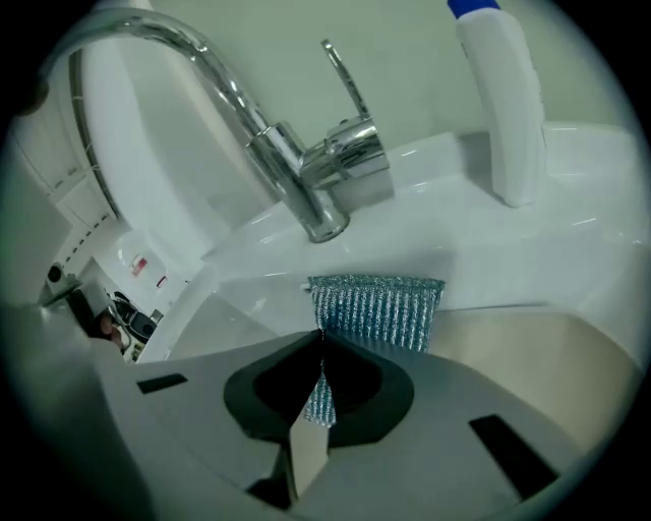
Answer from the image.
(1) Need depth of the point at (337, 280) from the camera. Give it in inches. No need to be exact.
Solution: 5
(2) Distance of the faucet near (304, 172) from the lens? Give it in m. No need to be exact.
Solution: 0.11
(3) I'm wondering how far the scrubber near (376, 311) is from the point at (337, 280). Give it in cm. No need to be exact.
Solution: 4
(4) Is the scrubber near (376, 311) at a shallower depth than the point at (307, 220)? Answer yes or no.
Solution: Yes.
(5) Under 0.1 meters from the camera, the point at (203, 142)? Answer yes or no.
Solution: No.
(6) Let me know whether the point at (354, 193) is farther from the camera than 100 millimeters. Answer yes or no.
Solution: Yes.
